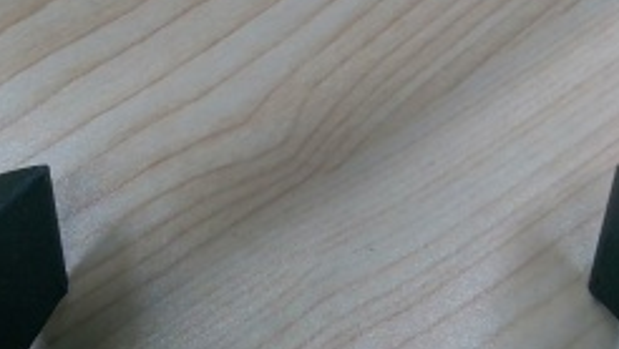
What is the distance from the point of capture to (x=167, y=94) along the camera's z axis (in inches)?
5.87

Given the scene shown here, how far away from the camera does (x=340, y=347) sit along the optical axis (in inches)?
4.94

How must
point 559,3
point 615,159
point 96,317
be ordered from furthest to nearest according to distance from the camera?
1. point 559,3
2. point 615,159
3. point 96,317

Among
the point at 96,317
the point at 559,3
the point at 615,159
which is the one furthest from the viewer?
the point at 559,3

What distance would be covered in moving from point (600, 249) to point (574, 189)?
4.4 cm

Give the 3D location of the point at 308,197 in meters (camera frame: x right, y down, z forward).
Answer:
(-0.001, 0.006, 0.140)

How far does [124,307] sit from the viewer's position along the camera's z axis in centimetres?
12.5

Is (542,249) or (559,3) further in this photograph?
(559,3)

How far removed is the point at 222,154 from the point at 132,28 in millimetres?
49

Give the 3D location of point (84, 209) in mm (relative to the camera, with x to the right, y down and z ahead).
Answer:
(-57, 9, 134)

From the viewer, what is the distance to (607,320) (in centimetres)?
13.3

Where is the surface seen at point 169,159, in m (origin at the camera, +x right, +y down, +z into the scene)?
(-0.037, -0.004, 0.141)

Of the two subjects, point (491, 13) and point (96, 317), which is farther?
point (491, 13)

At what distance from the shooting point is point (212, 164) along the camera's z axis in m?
0.142

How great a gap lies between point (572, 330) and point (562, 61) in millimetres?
78

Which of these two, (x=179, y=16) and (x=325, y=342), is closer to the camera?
(x=325, y=342)

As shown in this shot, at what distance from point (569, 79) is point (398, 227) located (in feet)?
0.229

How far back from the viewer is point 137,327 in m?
0.124

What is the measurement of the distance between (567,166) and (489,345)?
0.054 meters

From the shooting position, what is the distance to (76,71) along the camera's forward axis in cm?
15.0

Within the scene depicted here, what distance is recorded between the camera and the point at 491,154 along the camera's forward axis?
14.9 centimetres

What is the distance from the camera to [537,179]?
0.146m

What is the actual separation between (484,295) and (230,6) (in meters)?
0.107
